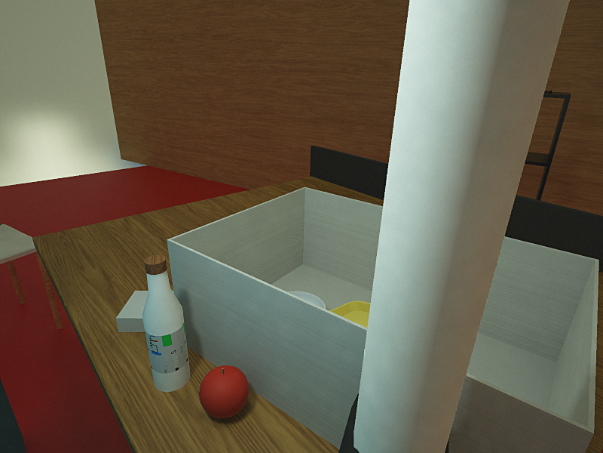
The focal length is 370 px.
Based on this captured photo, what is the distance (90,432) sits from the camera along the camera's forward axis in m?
1.350

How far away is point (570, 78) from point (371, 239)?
88.73 inches

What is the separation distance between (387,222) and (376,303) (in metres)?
0.064

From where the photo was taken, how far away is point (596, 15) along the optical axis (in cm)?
213.5

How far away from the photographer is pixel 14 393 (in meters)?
1.496

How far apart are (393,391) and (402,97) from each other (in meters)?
0.205

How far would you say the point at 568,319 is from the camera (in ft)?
2.185

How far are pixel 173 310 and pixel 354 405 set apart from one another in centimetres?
31.5

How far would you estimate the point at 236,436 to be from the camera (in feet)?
1.804

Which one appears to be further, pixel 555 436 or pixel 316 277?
pixel 316 277

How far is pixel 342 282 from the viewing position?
939 millimetres

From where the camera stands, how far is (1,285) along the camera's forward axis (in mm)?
2197

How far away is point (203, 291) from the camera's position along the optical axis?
62.5 cm

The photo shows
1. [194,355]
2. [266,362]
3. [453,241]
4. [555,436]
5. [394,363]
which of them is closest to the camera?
[453,241]

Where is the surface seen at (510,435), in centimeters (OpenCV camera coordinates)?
(20.4, 20.4, 36.6)

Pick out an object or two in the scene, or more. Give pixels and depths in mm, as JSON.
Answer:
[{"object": "bottle", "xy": [164, 329], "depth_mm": 572}]

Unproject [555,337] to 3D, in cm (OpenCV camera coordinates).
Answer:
(46.7, 20.4, 68.8)

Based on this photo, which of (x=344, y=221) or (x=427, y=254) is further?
(x=344, y=221)
